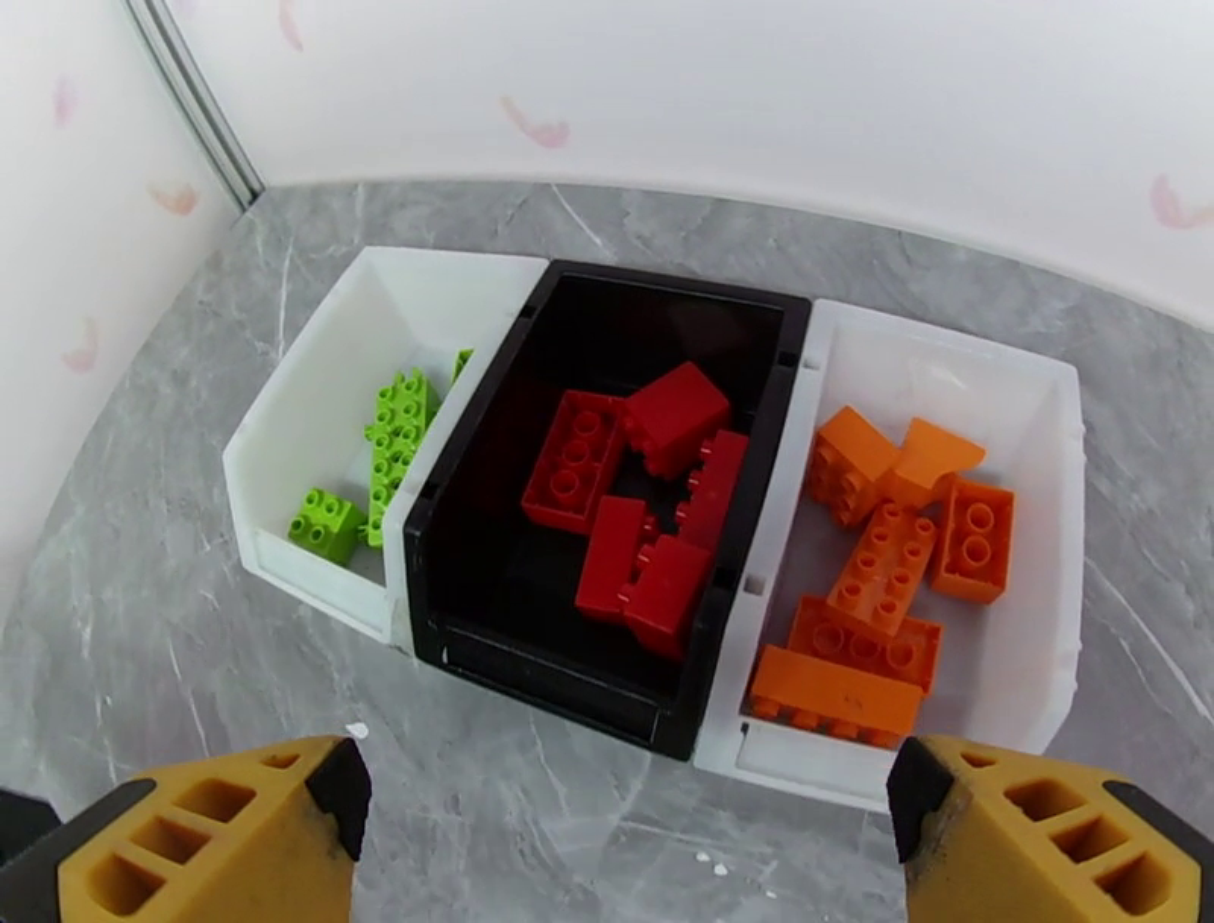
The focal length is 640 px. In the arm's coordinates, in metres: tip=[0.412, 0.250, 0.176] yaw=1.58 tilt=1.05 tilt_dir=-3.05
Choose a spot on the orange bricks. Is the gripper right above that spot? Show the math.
Orange bricks: at (896, 571)
Going straight down, the gripper lands at: (694, 803)
Offset right in the image ≈ 0.087 m
Offset up in the image ≈ 0.082 m
Image right, in the arm's axes = (cos(yaw), sin(yaw)) = (cos(1.58), sin(1.58)) = (-0.009, 1.000)
Image up, in the arm's axes = (-sin(yaw), cos(yaw)) = (-1.000, -0.009)
Move = offset right × image right + offset up × image up = 0.087 × (-0.009, 1.000) + 0.082 × (-1.000, -0.009) = (-0.083, 0.086) m
Goal = tip + move = (0.412, 0.250) + (-0.083, 0.086) = (0.329, 0.336) m
Length of the move = √((-0.083)² + 0.086²) = 0.120 m
Lined up (within 0.02 m)? 0.120 ≥ 0.02, so no
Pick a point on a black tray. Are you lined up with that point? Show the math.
Black tray: at (547, 670)
Going straight down, the gripper lands at: (694, 803)
Offset right in the image ≈ -0.051 m
Offset up in the image ≈ 0.050 m
Image right, in the arm's axes = (cos(yaw), sin(yaw)) = (cos(1.58), sin(1.58)) = (-0.009, 1.000)
Image up, in the arm's axes = (-sin(yaw), cos(yaw)) = (-1.000, -0.009)
Move = offset right × image right + offset up × image up = -0.051 × (-0.009, 1.000) + 0.050 × (-1.000, -0.009) = (-0.050, -0.051) m
Goal = tip + move = (0.412, 0.250) + (-0.050, -0.051) = (0.362, 0.199) m
Length of the move = √((-0.050)² + (-0.051)²) = 0.071 m
Lined up (within 0.02 m)? 0.071 ≥ 0.02, so no
